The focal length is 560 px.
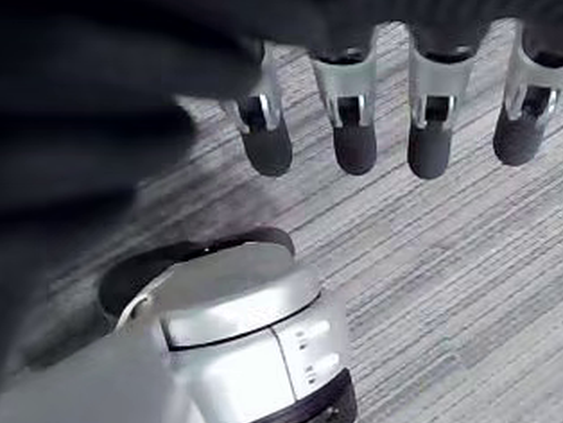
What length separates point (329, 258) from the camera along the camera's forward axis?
581mm

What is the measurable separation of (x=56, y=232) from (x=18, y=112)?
0.019 meters

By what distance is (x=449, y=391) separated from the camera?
566 mm

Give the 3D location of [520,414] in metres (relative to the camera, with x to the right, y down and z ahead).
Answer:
(0.251, 0.214, 0.566)

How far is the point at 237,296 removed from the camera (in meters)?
0.290

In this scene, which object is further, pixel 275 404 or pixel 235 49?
pixel 275 404

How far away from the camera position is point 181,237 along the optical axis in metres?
0.581

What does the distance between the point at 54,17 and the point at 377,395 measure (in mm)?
558

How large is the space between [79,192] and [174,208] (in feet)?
1.680

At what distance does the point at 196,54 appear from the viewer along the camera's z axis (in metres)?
0.068

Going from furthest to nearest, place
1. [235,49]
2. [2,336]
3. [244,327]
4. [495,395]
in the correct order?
[495,395] → [244,327] → [2,336] → [235,49]

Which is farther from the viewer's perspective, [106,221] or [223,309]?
[223,309]

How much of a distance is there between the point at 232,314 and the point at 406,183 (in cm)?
34.8

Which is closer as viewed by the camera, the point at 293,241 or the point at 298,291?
the point at 298,291

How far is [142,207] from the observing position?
0.587m

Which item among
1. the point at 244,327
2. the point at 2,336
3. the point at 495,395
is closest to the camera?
the point at 2,336

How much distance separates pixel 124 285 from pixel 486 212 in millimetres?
362

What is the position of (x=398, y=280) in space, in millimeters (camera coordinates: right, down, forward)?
(122, 72, 577)

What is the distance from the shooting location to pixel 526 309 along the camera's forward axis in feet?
1.880

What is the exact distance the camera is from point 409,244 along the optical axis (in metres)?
0.580

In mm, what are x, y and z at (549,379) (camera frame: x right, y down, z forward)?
(284, 179, 568)

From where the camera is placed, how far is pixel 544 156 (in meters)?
0.583
